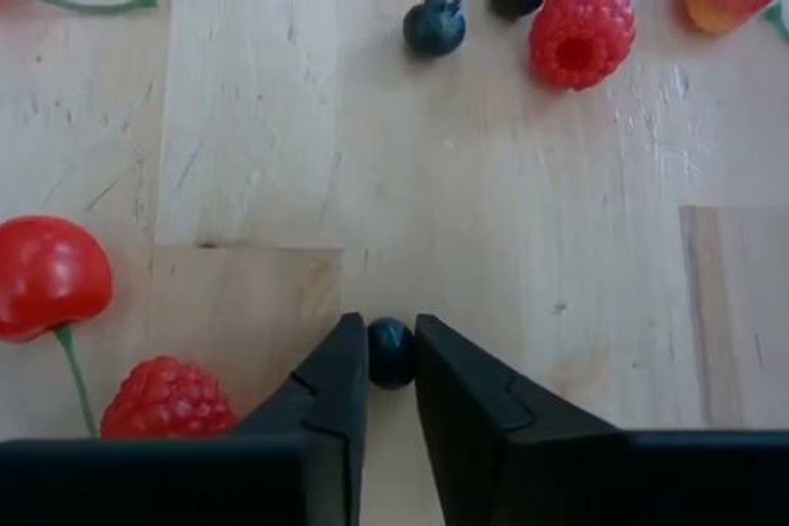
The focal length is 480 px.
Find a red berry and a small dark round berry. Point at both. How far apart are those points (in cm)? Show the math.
Red berry: pixel (170, 403), depth ≈ 9.1 cm
Small dark round berry: pixel (393, 358), depth ≈ 10.4 cm
Gap across the image ≈ 4.4 cm
Depth gap = 10.4 − 9.1 = 1.3 cm
Distance = √(gap across the image² + depth gap²) = √(4.4² + 1.3²) = 4.6 cm
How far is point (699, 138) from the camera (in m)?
0.126
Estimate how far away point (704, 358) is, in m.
0.117
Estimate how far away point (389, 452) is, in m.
0.107
